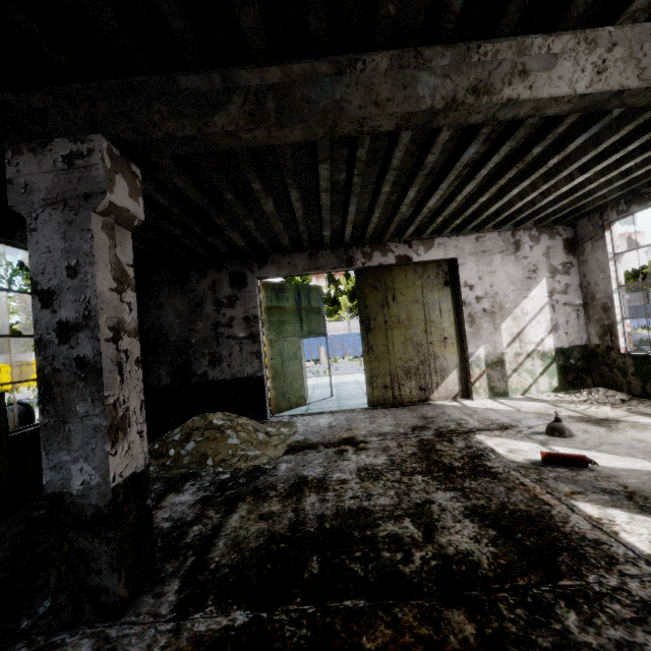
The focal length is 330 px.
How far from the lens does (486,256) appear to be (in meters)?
8.88

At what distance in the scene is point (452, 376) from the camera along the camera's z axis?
29.7ft

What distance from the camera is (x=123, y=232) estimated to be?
3.11 m

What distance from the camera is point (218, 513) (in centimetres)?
410

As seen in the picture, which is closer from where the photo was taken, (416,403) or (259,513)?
(259,513)

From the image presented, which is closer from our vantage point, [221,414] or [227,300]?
[221,414]

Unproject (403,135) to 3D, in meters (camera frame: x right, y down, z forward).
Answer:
(0.98, -2.39, 4.11)

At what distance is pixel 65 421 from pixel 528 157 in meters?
6.61

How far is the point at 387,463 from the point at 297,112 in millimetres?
4792

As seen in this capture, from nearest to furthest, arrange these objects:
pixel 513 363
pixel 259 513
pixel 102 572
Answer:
pixel 102 572 → pixel 259 513 → pixel 513 363

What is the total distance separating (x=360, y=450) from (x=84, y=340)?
15.1ft

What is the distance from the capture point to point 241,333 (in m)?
8.90

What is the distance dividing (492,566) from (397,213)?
19.6 feet

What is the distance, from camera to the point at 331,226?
7711 millimetres

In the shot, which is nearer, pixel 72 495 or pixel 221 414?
pixel 72 495

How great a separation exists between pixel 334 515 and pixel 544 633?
214 centimetres

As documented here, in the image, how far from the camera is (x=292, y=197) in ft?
18.3

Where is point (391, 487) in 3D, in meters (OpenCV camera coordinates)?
(0.87, 2.15, 4.32)

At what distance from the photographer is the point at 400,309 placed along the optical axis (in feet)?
30.0

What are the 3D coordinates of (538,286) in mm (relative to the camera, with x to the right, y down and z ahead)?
(5780, -1062, 8828)

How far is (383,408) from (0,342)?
5499 centimetres

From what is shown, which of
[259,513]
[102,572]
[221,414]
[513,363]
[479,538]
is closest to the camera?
[102,572]

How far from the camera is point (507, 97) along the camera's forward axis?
2799 millimetres
